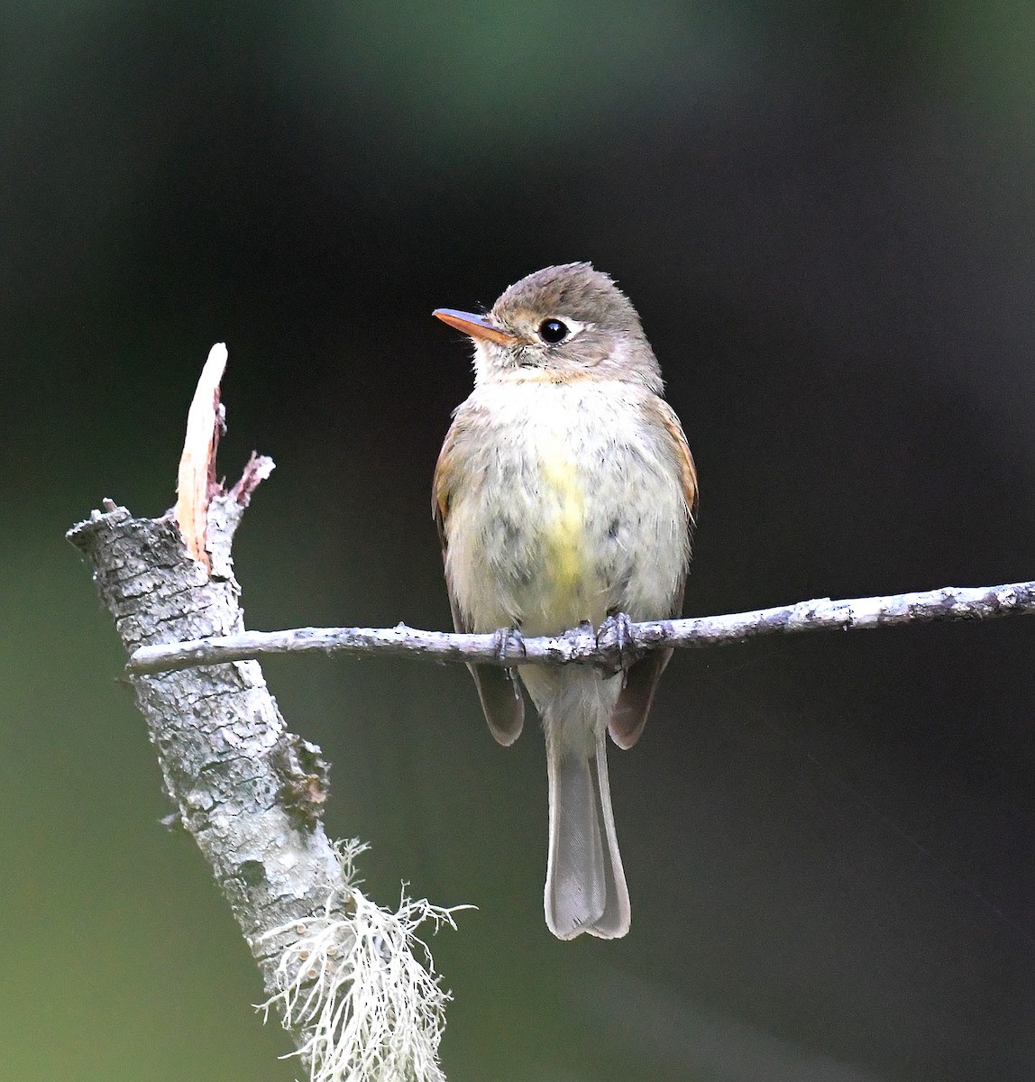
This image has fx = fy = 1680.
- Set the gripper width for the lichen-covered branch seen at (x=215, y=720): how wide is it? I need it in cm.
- approximately 2.2 cm
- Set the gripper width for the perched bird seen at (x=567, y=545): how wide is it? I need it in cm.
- approximately 4.7 cm
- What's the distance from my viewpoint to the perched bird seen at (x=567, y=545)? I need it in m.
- approximately 0.314 m
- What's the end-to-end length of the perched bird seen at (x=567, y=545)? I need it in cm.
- approximately 12.7 cm
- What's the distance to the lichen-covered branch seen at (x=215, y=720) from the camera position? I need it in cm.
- approximately 28.7 cm
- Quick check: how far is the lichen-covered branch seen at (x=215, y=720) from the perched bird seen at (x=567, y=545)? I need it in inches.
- approximately 2.9 in
